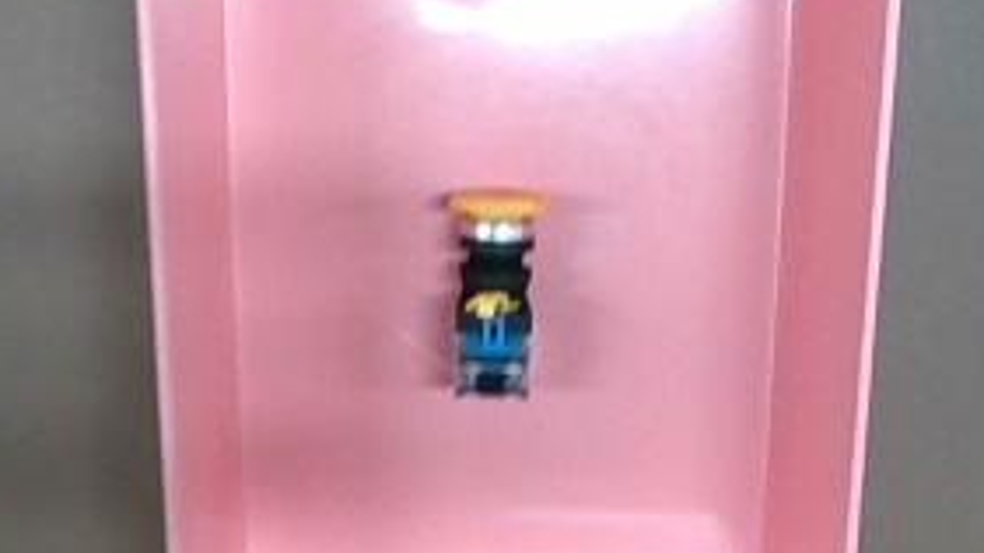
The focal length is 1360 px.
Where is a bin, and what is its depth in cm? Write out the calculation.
Location: (187, 264)
Edge pixels: (152, 232), (880, 232)
Size in the image = 880 − 152 = 728 px
Real size ≈ 24.0 cm
Depth = focal length × real size / size in the image = 1360 × 24.0 / 728 = 44.8 cm
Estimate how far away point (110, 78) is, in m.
0.522
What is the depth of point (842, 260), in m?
0.468
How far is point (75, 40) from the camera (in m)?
0.518
